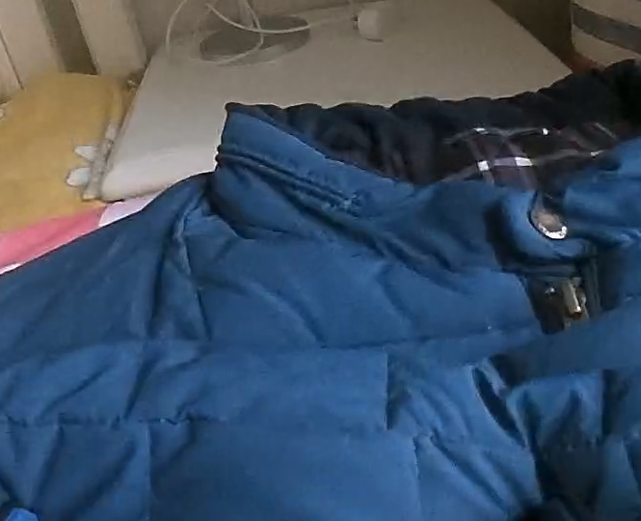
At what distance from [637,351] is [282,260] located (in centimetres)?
10.0

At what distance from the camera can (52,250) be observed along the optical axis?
220 millimetres

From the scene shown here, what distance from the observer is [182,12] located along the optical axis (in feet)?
2.683

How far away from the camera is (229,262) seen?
0.175 meters

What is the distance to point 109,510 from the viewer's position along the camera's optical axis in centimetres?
10.1

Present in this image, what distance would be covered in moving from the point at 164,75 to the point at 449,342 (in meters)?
0.703

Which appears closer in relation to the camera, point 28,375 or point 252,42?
point 28,375

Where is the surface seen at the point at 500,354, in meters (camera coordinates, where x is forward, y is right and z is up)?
(0.134, 0.042, -0.021)

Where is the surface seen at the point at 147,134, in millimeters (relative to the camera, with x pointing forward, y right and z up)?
(629, -187, 142)

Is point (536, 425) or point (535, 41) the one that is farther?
point (535, 41)

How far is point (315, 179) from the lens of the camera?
20.0 centimetres

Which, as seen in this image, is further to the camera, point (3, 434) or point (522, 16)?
point (522, 16)

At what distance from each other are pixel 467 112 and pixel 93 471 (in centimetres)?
19.9

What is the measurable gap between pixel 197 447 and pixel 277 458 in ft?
0.053

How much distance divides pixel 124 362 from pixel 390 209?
0.098 metres

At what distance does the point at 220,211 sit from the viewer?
0.664 feet

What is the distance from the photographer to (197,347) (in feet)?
0.440

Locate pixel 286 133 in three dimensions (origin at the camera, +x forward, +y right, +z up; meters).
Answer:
(0.214, -0.012, 0.046)

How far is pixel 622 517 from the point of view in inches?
3.82

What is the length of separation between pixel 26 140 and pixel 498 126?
626 millimetres

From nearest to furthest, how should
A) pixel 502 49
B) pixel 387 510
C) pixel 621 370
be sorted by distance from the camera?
pixel 387 510
pixel 621 370
pixel 502 49

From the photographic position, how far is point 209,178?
8.42 inches

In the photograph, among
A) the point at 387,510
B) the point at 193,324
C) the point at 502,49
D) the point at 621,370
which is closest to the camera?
the point at 387,510
